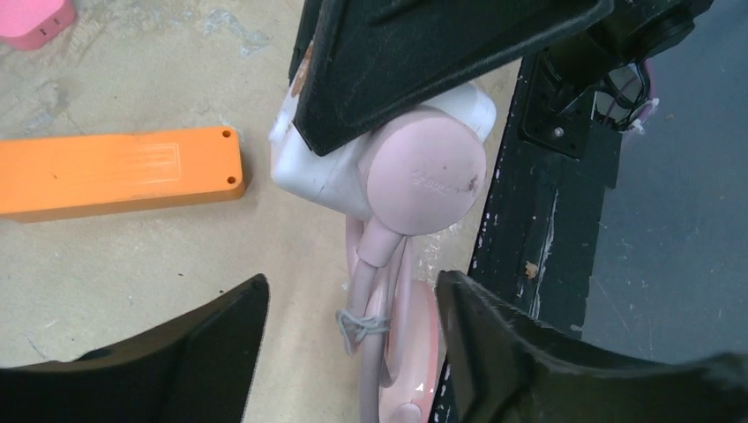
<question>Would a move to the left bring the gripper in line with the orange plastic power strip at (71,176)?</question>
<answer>Yes</answer>
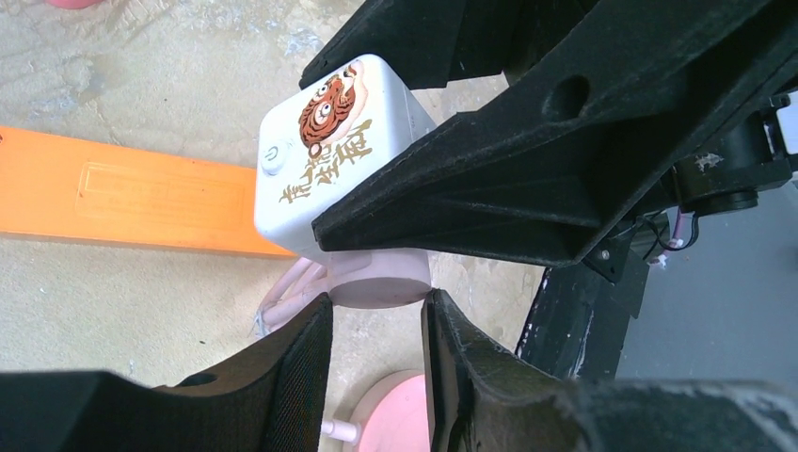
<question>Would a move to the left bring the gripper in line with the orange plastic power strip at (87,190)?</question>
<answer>Yes</answer>
